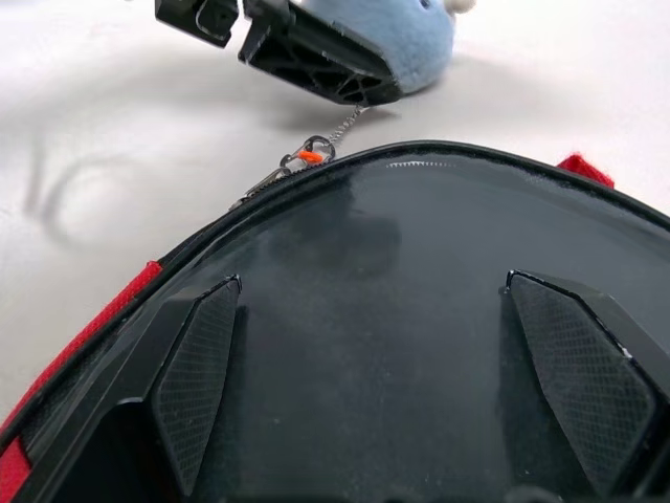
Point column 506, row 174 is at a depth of 14.1 cm.
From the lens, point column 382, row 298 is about 11.1 cm away.
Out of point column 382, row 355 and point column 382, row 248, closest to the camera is point column 382, row 355.
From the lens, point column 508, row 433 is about 8.6 cm away.
